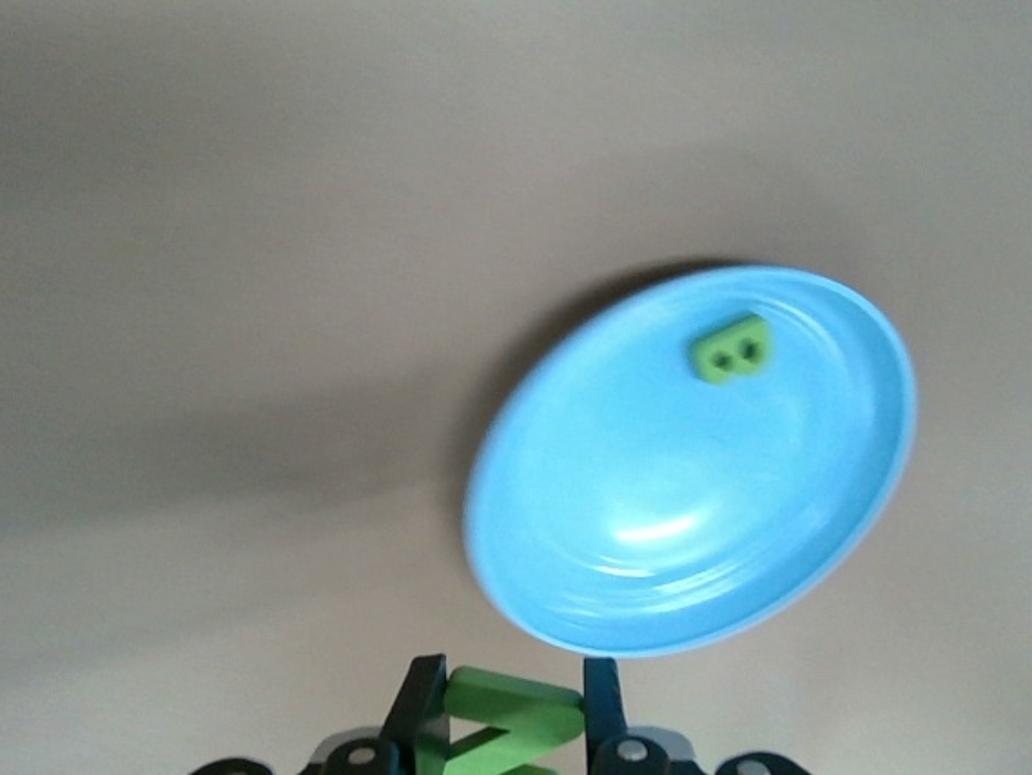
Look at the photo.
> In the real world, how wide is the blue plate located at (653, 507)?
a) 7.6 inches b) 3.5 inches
a)
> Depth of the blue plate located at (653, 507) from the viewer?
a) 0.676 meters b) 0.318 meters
b)
